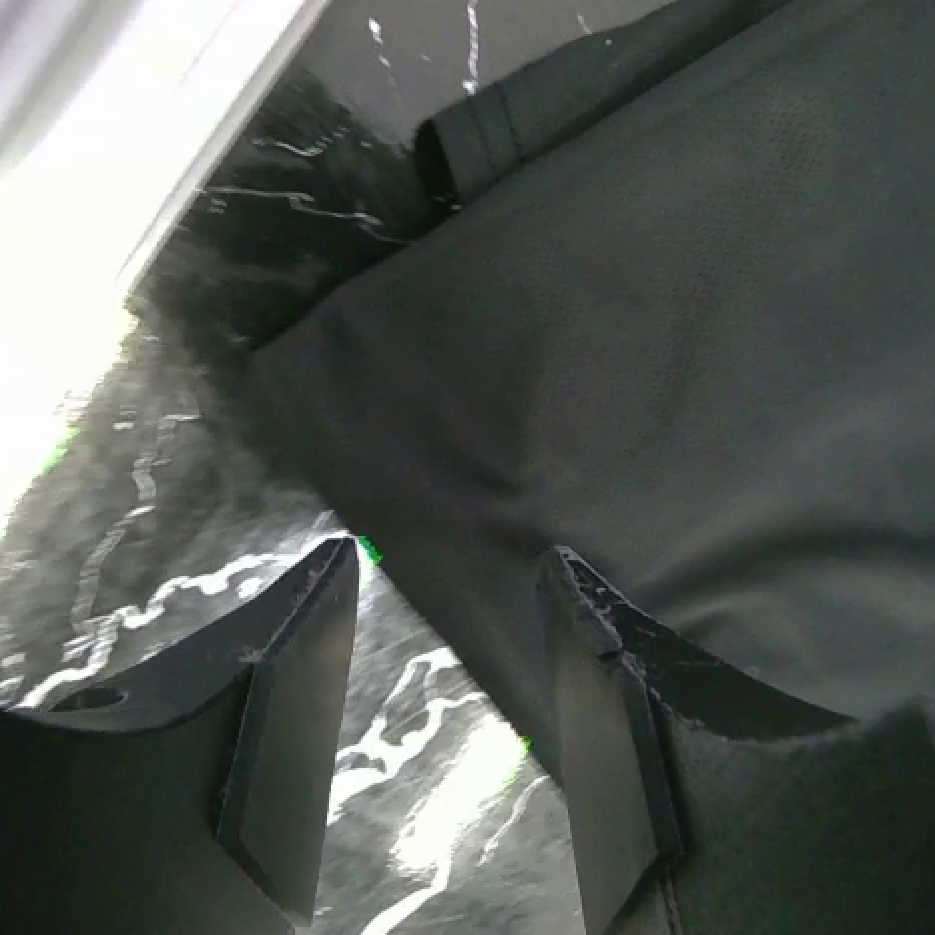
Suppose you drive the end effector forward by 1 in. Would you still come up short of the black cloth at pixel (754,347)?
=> Yes
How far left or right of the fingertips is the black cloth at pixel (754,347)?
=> 3.0 in to the right
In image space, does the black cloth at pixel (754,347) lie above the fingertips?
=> Yes
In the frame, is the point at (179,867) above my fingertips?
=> No
